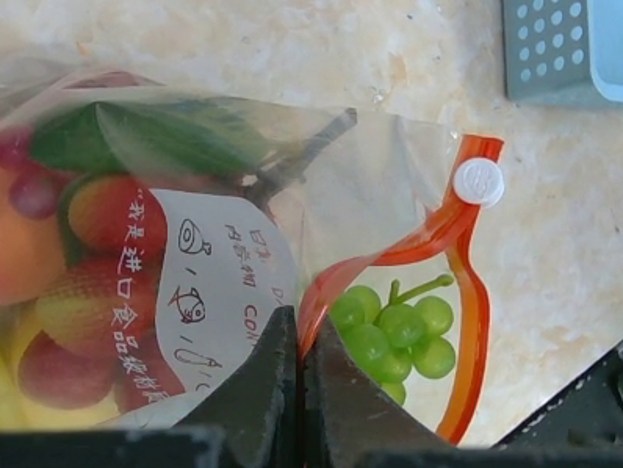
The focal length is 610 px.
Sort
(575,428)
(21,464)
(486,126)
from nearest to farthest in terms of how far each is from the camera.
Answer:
(21,464) < (486,126) < (575,428)

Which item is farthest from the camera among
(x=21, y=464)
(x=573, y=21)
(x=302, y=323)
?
(x=573, y=21)

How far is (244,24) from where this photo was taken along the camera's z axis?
36.8cm

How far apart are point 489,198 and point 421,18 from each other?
260mm

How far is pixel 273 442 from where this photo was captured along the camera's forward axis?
7.4 centimetres

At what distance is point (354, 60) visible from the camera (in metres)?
0.40

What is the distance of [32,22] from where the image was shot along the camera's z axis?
31.7 cm

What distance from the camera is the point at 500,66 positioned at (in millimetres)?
453

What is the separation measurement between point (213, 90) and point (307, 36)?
7.3 centimetres

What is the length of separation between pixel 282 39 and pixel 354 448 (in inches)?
13.36

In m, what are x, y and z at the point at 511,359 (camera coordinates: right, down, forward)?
(0.148, 0.093, 0.455)

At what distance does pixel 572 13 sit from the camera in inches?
15.35

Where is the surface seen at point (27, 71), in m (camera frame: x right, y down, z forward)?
(-0.148, -0.085, 0.316)

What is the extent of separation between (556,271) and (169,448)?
0.48 m

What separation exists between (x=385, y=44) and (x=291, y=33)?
68 mm

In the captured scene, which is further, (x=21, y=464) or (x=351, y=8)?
(x=351, y=8)

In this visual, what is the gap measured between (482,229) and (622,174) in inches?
6.10

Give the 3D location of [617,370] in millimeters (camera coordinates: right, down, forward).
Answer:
(250, 112, 499)

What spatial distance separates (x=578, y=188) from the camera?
1.594 ft

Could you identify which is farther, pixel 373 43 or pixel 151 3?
pixel 373 43

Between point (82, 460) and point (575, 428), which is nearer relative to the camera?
point (82, 460)

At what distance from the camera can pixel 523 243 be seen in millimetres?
461

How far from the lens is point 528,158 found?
1.521ft
